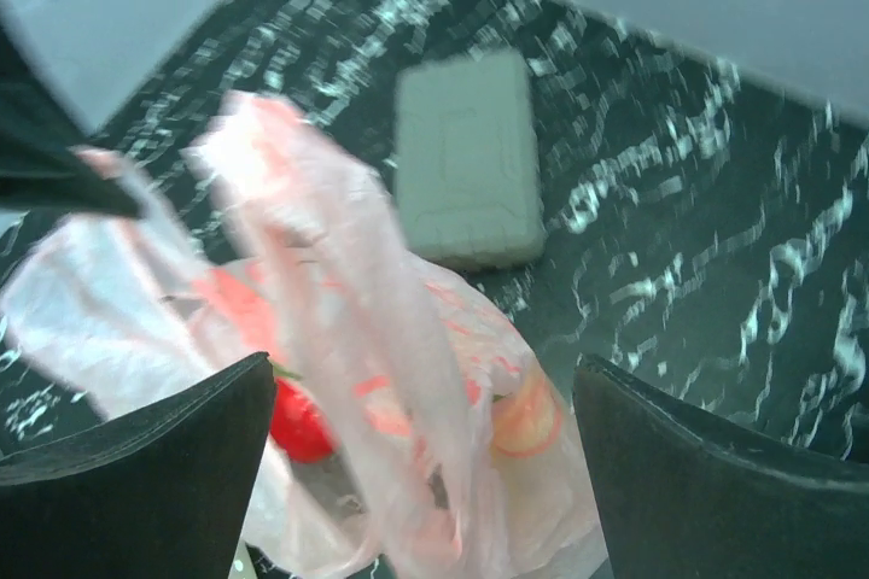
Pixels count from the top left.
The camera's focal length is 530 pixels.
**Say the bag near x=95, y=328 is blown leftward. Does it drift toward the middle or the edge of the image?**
the edge

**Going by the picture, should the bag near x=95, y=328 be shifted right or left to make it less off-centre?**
right

